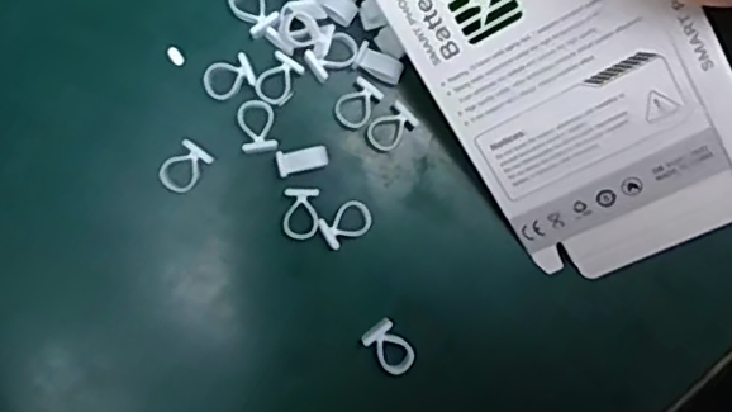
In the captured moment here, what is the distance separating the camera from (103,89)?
0.265m

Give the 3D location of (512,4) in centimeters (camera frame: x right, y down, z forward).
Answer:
(4.8, -6.5, 23.3)

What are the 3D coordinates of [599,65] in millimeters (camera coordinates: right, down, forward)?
(78, -47, 238)

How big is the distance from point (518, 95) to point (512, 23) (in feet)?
0.082

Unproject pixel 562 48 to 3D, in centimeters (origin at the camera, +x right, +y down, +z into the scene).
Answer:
(6.5, -5.2, 23.7)

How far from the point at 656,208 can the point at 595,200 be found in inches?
0.84

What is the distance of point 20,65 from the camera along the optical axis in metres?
0.266

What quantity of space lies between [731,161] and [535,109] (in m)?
0.069

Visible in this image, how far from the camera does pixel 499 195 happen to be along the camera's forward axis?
0.863 ft

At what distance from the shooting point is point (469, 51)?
0.789ft

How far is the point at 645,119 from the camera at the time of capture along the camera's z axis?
9.57 inches

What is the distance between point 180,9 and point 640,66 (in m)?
0.162

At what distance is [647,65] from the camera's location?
0.772 feet

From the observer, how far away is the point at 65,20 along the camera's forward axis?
264 millimetres

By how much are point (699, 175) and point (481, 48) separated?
0.287 ft

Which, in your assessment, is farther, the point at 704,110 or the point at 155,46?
the point at 155,46

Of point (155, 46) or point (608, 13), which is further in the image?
point (155, 46)

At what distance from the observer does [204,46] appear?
260mm

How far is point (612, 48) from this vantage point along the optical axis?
0.770 ft

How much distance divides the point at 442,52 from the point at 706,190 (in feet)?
0.339
